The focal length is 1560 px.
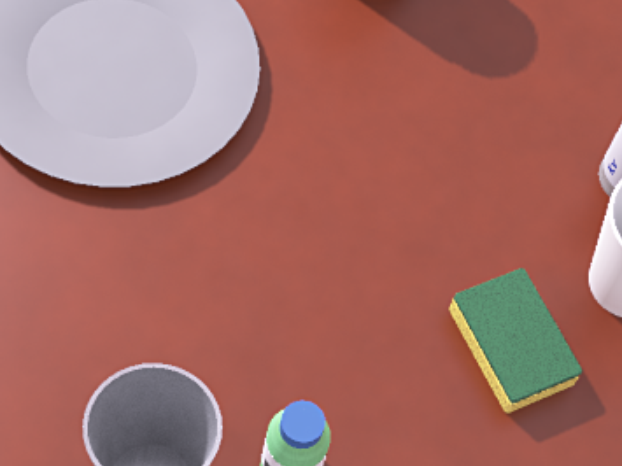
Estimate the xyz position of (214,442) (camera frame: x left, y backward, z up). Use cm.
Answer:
(6.3, -102.0, -13.7)

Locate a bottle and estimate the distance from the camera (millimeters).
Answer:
(295,449), 1057 millimeters

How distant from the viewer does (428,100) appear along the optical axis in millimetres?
1293

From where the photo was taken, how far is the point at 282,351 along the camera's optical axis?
46.16 inches

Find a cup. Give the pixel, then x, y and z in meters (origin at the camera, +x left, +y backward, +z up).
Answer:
(151, 440), at (0.114, -1.119, -0.148)

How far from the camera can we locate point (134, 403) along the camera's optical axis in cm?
106.9

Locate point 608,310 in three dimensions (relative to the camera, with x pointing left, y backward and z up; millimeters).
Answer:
(-234, -1217, -61)

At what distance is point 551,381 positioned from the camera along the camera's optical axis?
3.790ft

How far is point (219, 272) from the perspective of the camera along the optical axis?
1.198 metres

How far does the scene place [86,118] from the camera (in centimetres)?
124.5

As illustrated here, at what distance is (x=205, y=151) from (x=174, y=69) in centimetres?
8.7

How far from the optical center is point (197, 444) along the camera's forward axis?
108.2 centimetres

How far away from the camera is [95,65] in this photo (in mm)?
1269
